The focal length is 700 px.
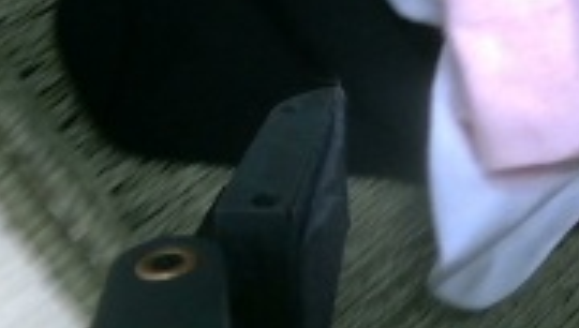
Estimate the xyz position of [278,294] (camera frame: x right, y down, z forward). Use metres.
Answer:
(-0.001, 0.014, 0.076)

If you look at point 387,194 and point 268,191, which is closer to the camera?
point 268,191

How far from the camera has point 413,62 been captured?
0.234 metres

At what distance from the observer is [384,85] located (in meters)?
0.231

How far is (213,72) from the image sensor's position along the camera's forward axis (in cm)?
24.0

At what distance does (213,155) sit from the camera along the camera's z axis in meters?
0.244

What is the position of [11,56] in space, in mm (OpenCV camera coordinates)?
(-91, -37, 249)

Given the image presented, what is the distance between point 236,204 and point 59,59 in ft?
0.577

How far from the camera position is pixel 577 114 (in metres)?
0.212

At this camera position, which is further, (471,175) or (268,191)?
(471,175)

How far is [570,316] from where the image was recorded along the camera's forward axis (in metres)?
0.252

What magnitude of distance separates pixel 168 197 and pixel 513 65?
12.2 cm

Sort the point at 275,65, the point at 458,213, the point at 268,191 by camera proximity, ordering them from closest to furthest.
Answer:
the point at 268,191 < the point at 458,213 < the point at 275,65

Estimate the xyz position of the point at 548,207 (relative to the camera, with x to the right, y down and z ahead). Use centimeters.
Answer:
(8.9, 1.5, 23.2)

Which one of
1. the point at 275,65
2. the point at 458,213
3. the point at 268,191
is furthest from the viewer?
the point at 275,65

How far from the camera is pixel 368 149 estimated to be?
0.243 m

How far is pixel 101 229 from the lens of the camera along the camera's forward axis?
0.181 metres

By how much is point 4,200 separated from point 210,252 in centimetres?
7.4

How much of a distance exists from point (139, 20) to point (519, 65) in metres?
0.125

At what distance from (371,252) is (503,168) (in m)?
0.058

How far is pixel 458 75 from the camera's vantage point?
0.218m

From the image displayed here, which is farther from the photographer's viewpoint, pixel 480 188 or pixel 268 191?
pixel 480 188
